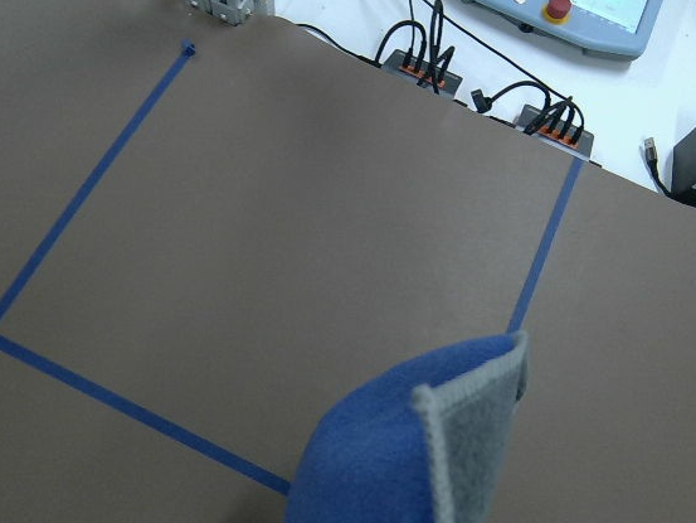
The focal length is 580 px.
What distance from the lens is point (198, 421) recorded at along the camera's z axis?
0.465 metres

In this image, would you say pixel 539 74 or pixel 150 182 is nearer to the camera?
pixel 150 182

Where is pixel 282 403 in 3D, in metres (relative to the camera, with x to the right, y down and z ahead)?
(-0.053, 0.116, 0.476)

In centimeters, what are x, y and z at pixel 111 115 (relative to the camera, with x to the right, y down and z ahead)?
(-22.6, -13.9, 55.8)

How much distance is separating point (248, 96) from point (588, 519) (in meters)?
0.485

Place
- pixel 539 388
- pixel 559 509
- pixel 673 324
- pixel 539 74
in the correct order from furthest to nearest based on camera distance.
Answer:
pixel 539 74 > pixel 673 324 > pixel 539 388 > pixel 559 509

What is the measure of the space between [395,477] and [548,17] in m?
0.717

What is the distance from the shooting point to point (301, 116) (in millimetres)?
576

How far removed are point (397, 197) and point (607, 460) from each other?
292 millimetres

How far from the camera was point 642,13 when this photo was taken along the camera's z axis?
2.513 ft

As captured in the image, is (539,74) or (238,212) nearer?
(238,212)

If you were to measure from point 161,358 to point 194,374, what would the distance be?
30 millimetres

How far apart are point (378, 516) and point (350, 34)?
26.35 inches

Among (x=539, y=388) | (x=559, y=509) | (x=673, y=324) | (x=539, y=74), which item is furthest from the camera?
(x=539, y=74)

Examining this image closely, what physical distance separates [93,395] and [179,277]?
0.115m

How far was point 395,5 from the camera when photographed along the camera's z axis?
772mm

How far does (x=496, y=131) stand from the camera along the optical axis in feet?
1.935

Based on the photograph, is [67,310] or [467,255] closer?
[67,310]

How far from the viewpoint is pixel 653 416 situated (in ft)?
1.636

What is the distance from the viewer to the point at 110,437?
456mm

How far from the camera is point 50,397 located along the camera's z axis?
0.463 metres

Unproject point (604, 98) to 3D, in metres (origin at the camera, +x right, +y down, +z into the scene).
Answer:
(0.329, -0.208, 0.739)

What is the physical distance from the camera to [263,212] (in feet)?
1.758
